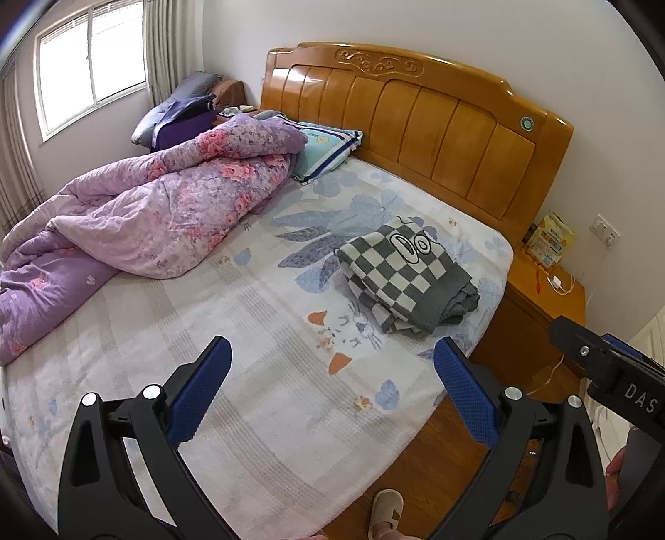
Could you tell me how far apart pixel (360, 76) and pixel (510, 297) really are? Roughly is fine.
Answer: 1200 mm.
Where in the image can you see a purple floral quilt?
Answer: (137, 224)
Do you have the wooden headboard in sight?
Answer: Yes.
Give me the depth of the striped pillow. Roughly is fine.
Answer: 1118 mm.
